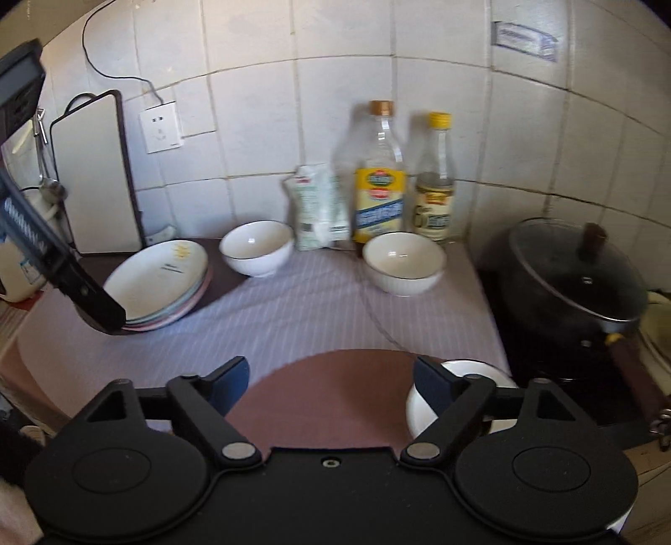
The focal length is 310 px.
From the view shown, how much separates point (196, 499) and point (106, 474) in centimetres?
2.0

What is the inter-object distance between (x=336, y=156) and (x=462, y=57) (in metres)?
0.27

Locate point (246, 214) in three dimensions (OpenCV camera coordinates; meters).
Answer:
(-0.164, -0.148, 0.585)

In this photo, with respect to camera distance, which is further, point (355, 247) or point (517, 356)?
point (355, 247)

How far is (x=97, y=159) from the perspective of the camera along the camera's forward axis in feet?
1.58

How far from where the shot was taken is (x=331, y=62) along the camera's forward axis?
0.39 metres

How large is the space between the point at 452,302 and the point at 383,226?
0.16 meters

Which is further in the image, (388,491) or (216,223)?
(216,223)

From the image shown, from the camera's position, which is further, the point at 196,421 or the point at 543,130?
the point at 543,130

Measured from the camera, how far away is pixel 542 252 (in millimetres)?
362

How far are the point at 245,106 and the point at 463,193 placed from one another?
40.3cm

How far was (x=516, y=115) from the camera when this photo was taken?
38.6cm

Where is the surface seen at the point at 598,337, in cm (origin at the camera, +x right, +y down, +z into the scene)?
(32.0, 5.6, 27.0)

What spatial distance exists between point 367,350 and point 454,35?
1.576ft

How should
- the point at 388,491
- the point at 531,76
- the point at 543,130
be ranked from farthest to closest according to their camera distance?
the point at 543,130, the point at 531,76, the point at 388,491

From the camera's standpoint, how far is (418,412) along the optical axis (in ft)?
0.84

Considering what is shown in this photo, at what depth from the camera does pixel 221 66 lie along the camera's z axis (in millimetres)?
397

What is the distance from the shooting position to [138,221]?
1.830 feet

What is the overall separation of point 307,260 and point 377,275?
0.16m

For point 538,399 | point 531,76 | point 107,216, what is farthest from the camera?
point 107,216

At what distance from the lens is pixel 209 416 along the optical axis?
0.07 m

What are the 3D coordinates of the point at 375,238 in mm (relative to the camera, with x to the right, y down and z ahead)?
(69, -80, 474)

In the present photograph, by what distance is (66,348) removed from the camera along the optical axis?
386 mm
